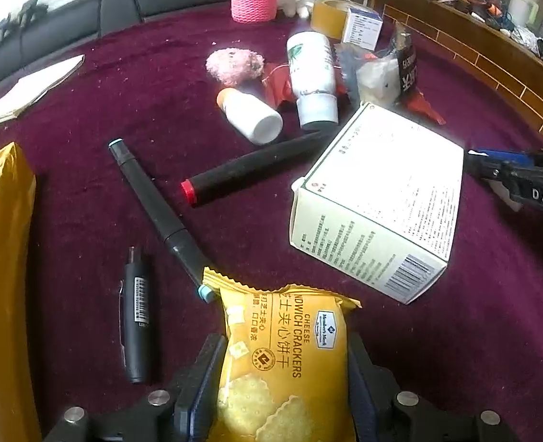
Which of the point at (459, 270) and the point at (126, 83) is the camera farther from?

point at (126, 83)

Which of the point at (115, 71) and the point at (309, 121) is the camera farther from?

point at (115, 71)

Which of the point at (323, 104) and the point at (39, 301) is the camera farther from?

point at (323, 104)

Camera-to-point at (130, 138) range in cm? Digits only.

20.9

